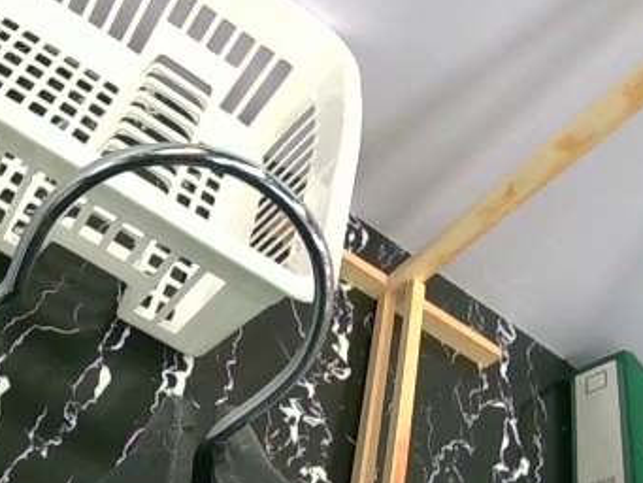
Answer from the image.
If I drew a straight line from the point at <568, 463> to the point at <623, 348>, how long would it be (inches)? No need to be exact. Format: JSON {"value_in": 6}
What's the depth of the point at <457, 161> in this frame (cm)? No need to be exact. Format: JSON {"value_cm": 73}
